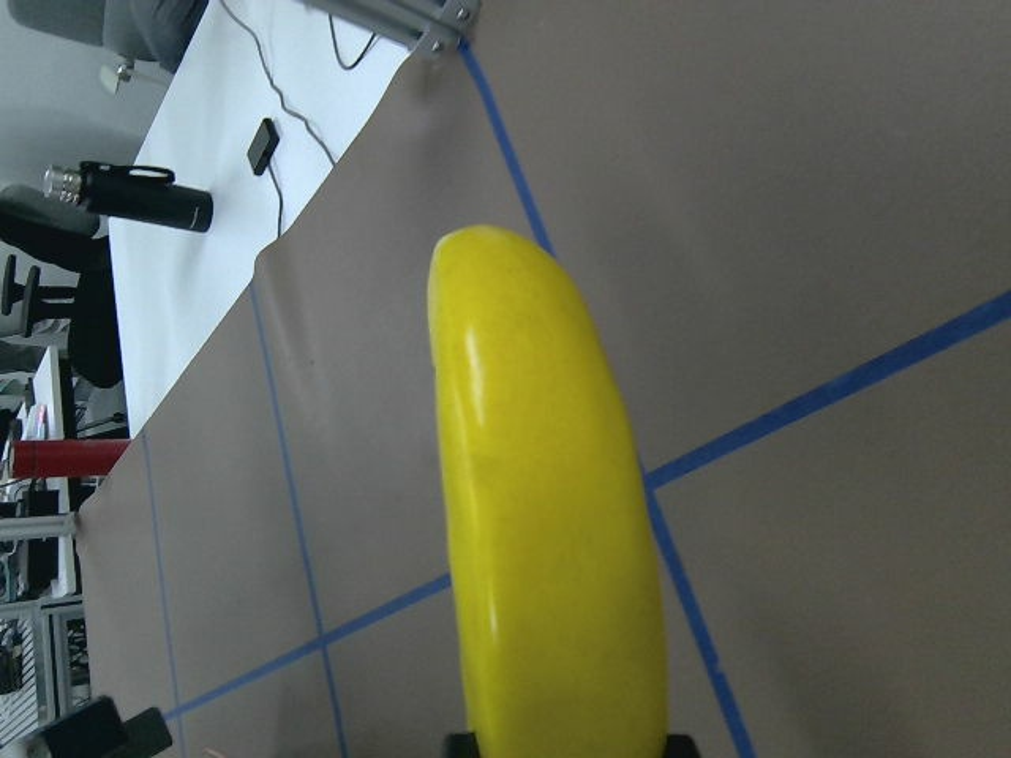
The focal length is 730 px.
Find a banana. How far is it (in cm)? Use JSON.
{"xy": [545, 539], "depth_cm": 11.3}
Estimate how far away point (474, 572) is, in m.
0.116
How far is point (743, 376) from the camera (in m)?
0.386
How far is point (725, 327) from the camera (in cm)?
39.3
